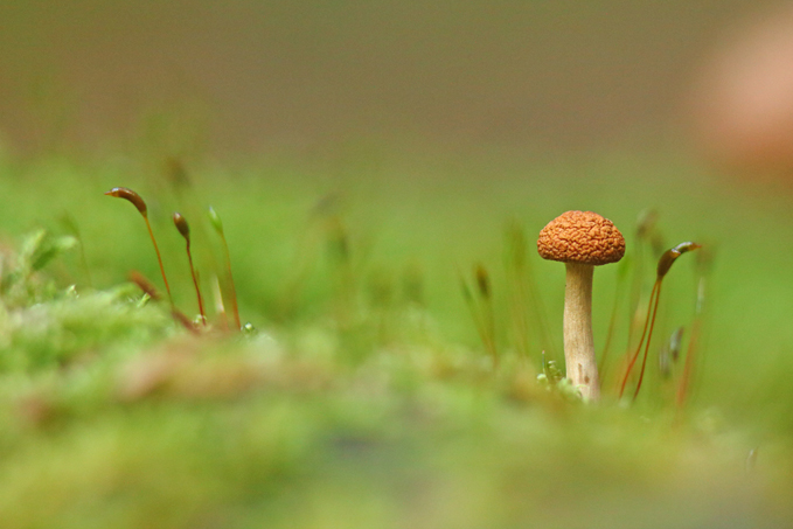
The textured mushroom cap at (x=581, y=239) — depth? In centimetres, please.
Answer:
The range from the camera to the textured mushroom cap at (x=581, y=239) is 13.3 cm.
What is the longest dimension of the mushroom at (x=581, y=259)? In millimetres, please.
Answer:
The physical length of the mushroom at (x=581, y=259) comes to roughly 20 mm.
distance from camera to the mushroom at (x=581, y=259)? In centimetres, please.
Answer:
The camera sees the mushroom at (x=581, y=259) at a depth of 13.4 cm.
